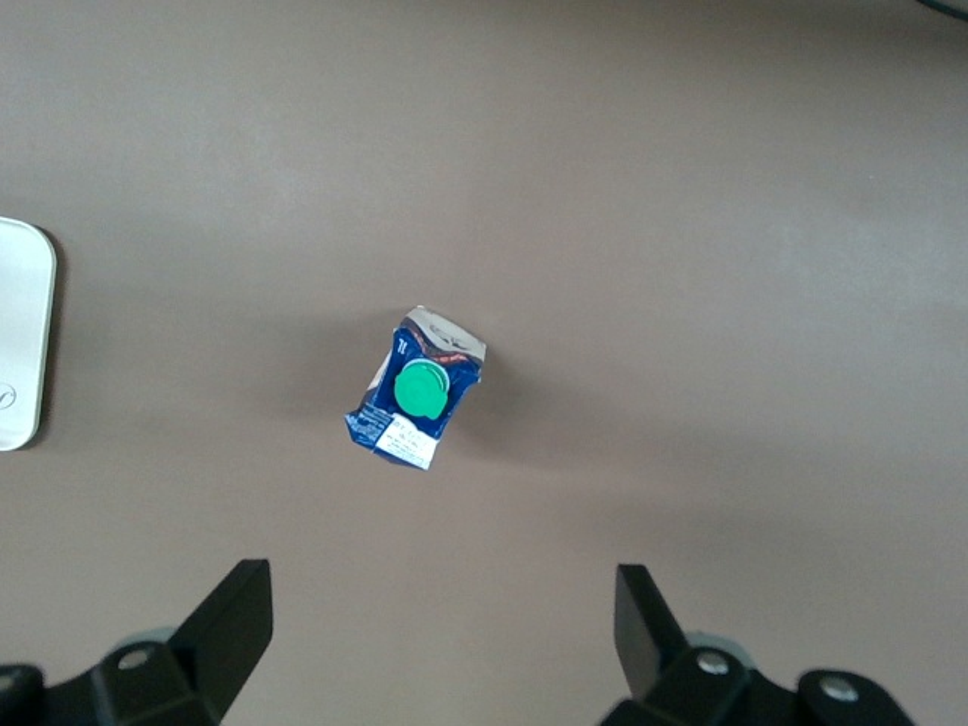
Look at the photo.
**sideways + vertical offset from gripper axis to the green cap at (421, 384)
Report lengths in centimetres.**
It's 2.8 cm to the left and 2.6 cm up.

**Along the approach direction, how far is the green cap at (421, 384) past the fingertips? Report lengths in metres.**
Something like 0.195 m.

